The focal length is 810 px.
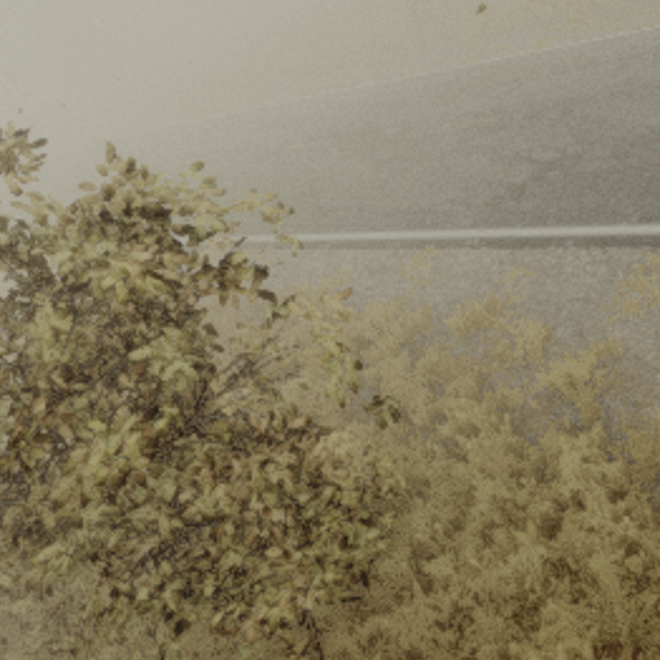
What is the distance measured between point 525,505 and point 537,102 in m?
9.30

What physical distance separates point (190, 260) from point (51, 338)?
95 cm

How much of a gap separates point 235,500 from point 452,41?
17.8 metres

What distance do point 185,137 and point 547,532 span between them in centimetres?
2139

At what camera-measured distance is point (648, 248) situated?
9.62 m

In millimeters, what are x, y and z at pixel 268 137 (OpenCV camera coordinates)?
(-1522, -5220, 21359)

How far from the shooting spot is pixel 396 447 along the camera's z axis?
30.2 feet

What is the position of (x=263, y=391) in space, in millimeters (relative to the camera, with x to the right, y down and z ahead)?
(-549, 509, 7648)

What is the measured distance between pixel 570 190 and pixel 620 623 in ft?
23.1

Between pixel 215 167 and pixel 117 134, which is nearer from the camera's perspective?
pixel 215 167

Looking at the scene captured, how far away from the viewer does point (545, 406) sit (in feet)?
27.8

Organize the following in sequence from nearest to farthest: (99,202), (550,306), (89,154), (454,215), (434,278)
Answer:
(99,202)
(550,306)
(434,278)
(454,215)
(89,154)

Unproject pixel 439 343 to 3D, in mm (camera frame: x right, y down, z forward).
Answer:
(1468, 126, 10374)

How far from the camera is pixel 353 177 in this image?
628 inches

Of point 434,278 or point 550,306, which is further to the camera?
point 434,278

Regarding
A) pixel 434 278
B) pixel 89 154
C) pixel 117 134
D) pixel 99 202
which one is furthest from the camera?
pixel 117 134

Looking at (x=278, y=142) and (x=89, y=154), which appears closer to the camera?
(x=278, y=142)

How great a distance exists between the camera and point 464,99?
16606 mm

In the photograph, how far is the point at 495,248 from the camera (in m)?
11.5

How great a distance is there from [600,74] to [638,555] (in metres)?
10.3

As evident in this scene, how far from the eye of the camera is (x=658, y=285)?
8982 millimetres

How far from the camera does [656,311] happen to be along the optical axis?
8732 mm

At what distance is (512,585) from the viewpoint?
673 cm
